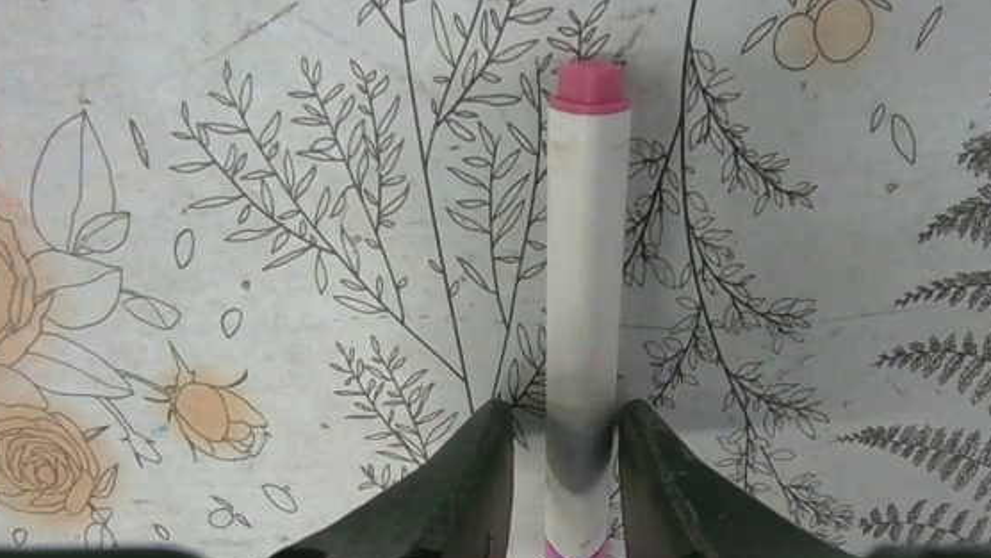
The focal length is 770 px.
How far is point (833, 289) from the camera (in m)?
0.142
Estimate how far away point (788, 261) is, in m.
0.140
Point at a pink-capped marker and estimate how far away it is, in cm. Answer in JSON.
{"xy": [590, 106], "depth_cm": 11.5}
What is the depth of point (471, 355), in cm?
14.6
